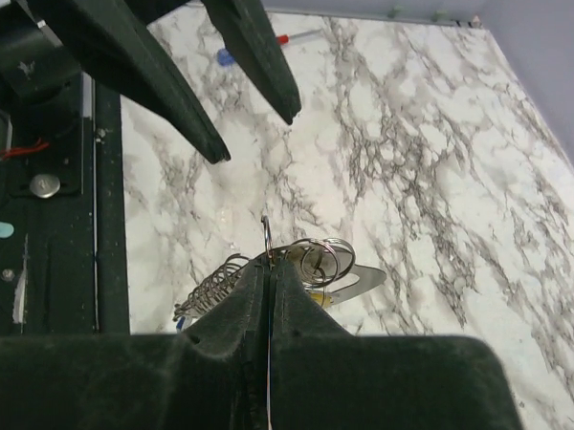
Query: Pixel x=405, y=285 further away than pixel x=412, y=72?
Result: No
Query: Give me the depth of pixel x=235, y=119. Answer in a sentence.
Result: That's 514 mm.
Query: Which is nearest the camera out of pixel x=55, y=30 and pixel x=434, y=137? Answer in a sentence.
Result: The closer one is pixel x=55, y=30.
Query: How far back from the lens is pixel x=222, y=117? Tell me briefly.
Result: Close to 511 mm.
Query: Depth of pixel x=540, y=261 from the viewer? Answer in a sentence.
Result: I'd estimate 525 mm.
